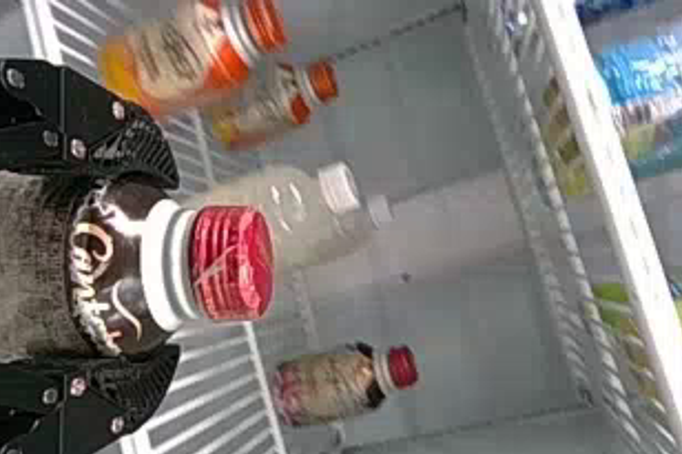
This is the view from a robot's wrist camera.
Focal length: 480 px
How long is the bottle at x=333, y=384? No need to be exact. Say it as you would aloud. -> thirteen centimetres
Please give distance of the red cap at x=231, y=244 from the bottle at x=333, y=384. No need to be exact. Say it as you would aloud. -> twenty-nine centimetres
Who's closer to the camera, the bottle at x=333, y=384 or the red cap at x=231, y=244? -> the red cap
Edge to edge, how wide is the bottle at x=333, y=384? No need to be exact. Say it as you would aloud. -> six centimetres
